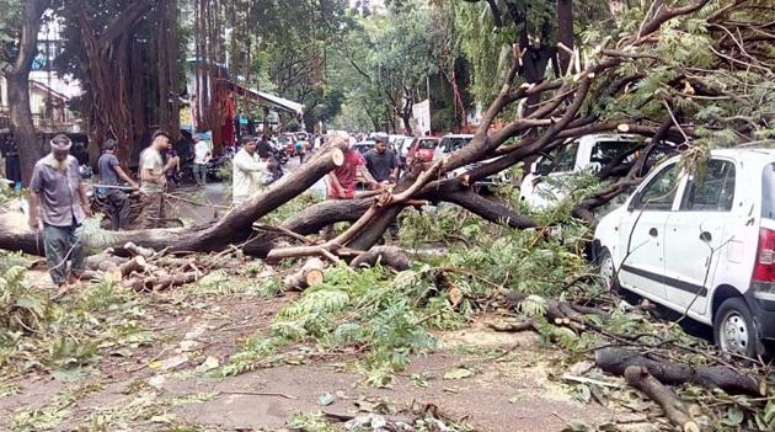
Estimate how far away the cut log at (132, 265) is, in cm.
852.3
